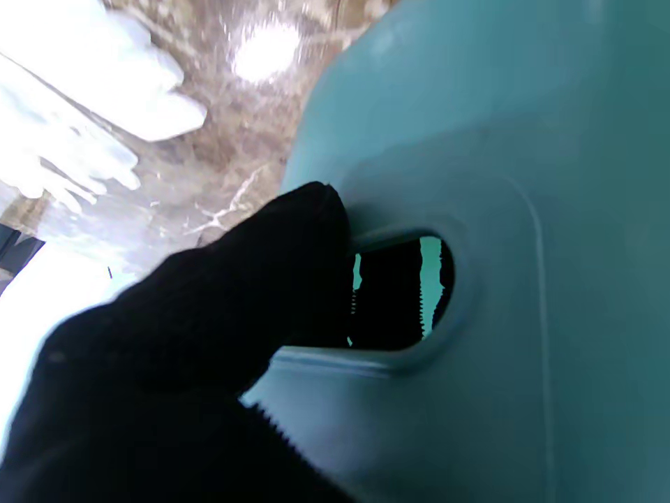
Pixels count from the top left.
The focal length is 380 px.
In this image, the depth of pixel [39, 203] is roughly 0.609 meters.
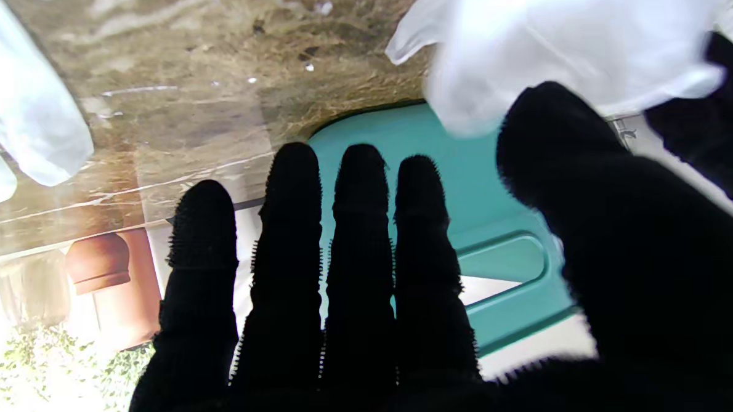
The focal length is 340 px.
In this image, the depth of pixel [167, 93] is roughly 0.126 meters.
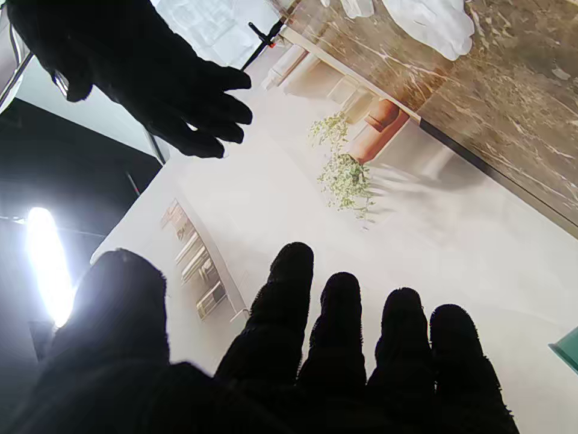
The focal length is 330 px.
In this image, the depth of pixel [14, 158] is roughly 3.058 meters.
